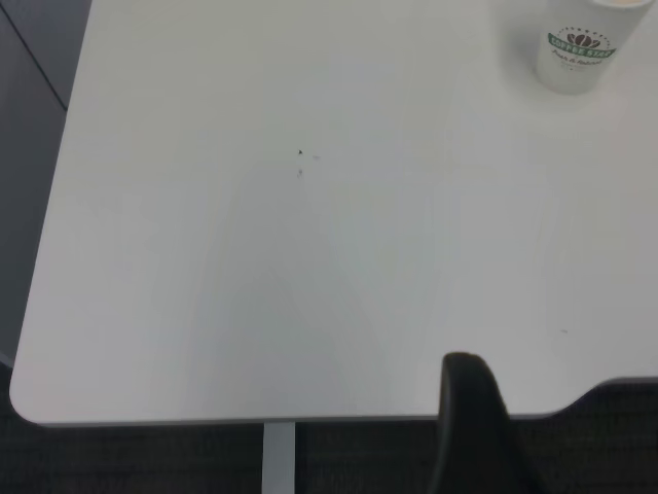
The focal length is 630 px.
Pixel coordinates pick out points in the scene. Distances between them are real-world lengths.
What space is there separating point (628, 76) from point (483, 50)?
0.136 m

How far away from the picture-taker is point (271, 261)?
531 mm

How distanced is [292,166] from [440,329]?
0.199m

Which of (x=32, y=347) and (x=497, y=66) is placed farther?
(x=497, y=66)

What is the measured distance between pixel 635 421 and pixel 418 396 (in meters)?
0.989

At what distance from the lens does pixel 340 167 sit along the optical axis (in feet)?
1.864

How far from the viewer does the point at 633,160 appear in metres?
0.560

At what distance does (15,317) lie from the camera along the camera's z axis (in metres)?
0.813

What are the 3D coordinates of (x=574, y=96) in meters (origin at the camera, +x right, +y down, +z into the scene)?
(0.221, -0.147, 0.591)

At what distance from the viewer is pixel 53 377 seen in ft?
1.628

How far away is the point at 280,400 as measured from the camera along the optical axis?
1.579ft

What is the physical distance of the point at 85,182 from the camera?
1.876 ft

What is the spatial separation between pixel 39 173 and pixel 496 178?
23.63 inches

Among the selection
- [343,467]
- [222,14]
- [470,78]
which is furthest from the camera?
[343,467]

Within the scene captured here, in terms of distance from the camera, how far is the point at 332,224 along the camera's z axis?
54.4cm

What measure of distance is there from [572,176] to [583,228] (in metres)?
0.052

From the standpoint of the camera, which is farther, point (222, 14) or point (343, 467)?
point (343, 467)

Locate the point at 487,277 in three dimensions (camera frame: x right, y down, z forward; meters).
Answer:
(0.125, 0.019, 0.518)

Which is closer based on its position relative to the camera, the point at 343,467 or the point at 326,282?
the point at 326,282

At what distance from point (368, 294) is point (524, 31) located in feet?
1.047

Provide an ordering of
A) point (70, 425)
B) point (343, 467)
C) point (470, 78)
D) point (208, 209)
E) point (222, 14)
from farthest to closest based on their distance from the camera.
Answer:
point (343, 467), point (222, 14), point (470, 78), point (208, 209), point (70, 425)

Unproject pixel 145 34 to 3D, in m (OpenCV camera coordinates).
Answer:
(-0.193, -0.223, 0.645)

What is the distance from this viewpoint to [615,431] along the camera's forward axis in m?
1.269
